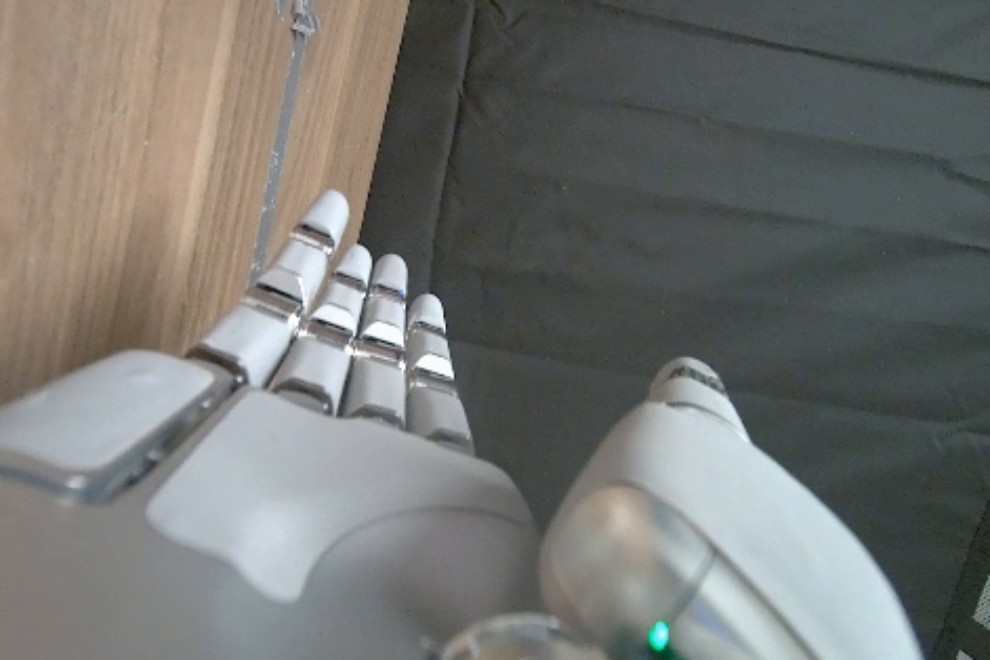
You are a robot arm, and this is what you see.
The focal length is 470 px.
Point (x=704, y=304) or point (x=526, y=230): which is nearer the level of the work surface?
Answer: point (x=526, y=230)
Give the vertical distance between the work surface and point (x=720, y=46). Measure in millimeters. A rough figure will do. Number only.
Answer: 358
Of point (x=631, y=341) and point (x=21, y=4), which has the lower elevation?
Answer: point (x=21, y=4)
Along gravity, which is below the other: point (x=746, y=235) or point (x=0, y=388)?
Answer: point (x=0, y=388)
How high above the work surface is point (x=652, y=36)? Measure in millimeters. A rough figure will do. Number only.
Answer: 280
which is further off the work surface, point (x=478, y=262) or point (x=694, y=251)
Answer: point (x=694, y=251)
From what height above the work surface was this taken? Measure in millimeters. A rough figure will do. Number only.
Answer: 135
